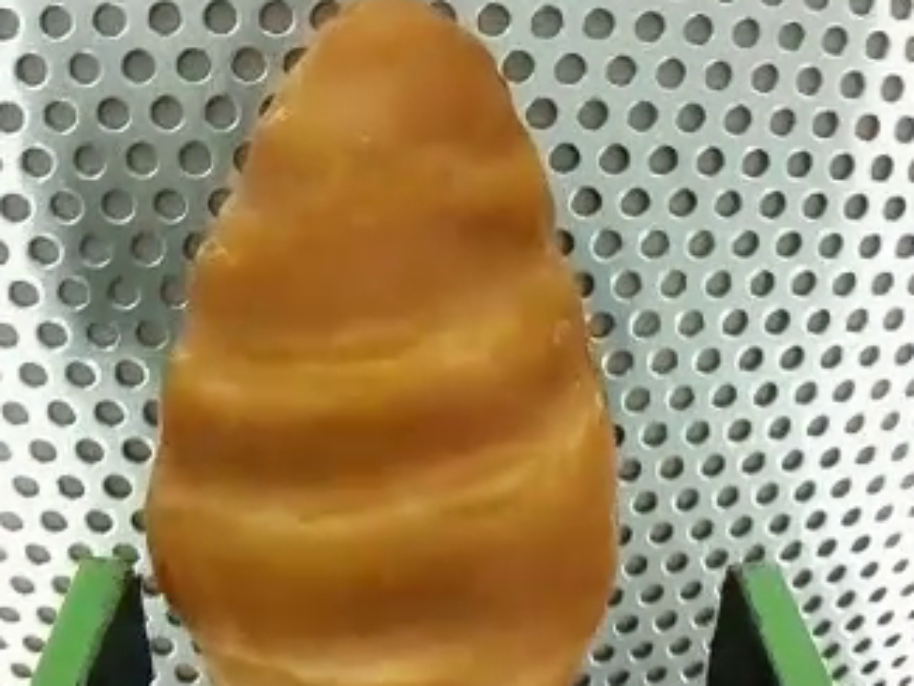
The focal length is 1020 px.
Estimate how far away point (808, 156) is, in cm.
16.1
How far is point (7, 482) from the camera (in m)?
0.163
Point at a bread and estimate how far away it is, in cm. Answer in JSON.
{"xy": [381, 510], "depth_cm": 12.4}
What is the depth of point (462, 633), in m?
0.126
